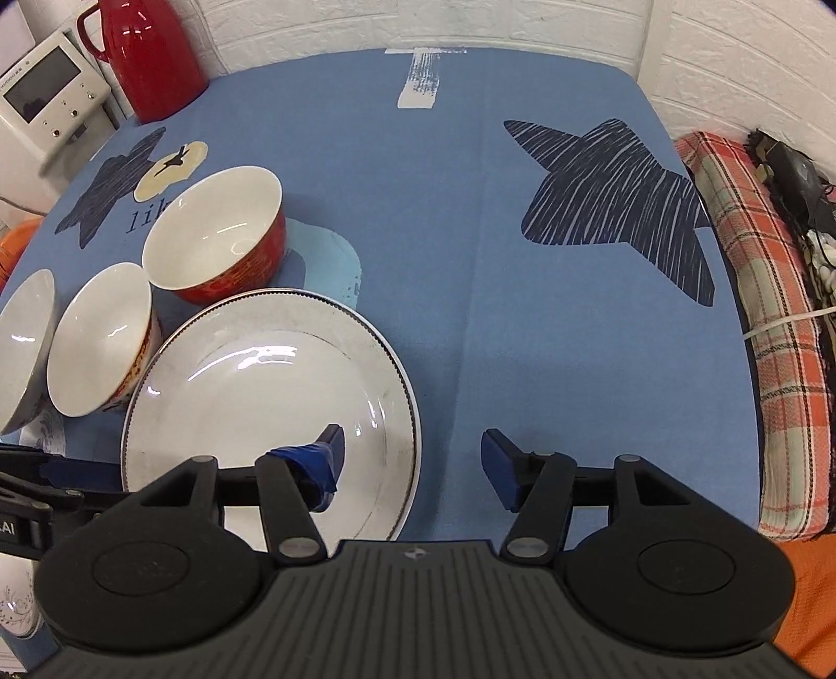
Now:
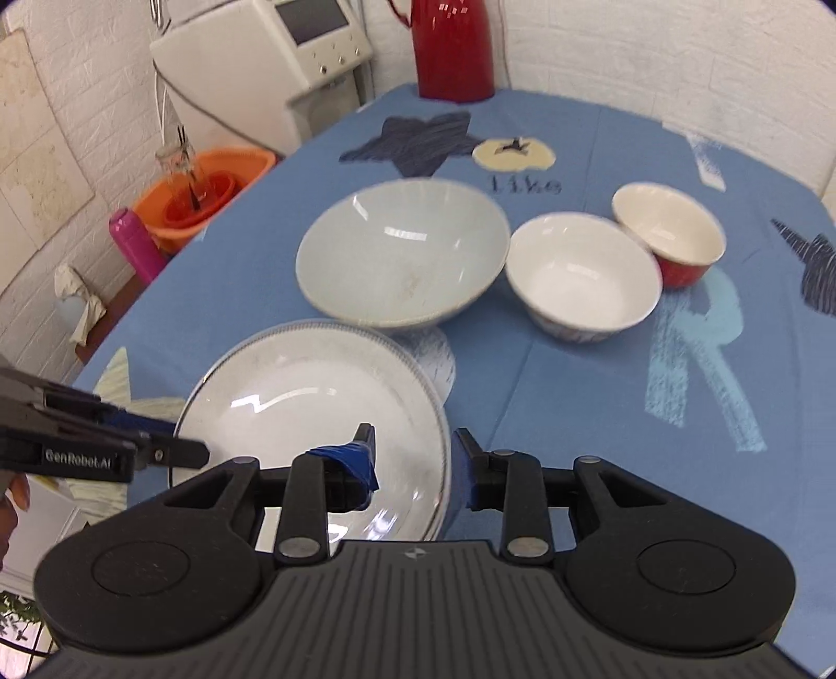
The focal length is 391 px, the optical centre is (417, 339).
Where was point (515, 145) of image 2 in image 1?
[177, 157]
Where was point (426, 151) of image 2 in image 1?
[106, 199]
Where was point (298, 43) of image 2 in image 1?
[29, 120]
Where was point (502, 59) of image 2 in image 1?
[211, 48]
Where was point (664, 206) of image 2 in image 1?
[238, 192]
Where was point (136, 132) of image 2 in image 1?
out of view
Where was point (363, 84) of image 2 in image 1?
[114, 115]
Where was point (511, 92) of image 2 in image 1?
[223, 80]
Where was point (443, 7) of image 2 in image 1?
[126, 31]
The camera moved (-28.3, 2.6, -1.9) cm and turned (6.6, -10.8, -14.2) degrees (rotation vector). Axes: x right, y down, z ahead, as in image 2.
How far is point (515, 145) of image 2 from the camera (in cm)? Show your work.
Same point in image 1: (177, 157)
Lens distortion: too large to triangulate
Depth ≈ 45.3 cm
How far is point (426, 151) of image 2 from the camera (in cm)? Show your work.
Same point in image 1: (106, 199)
Lens distortion: too large to triangulate
Depth ≈ 46.2 cm
